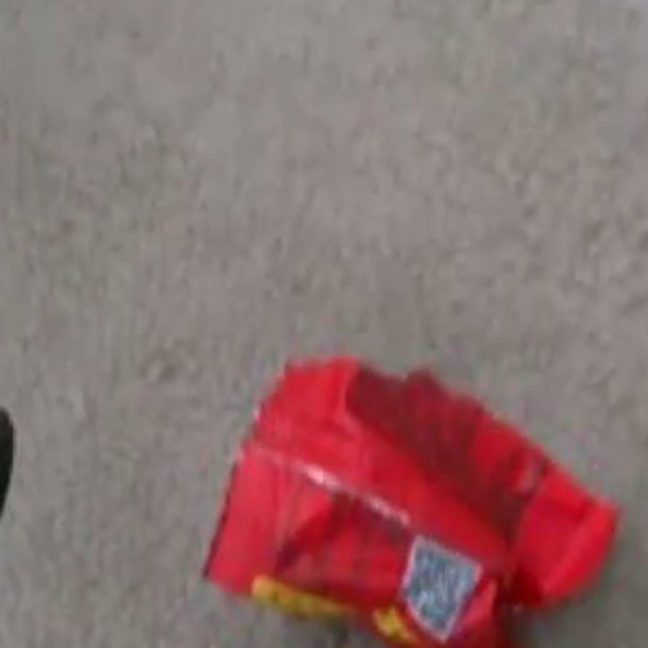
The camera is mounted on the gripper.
- length of the crumpled red snack wrapper located at <397, 532> (m): 0.071
- range to the crumpled red snack wrapper located at <397, 532> (m): 0.171
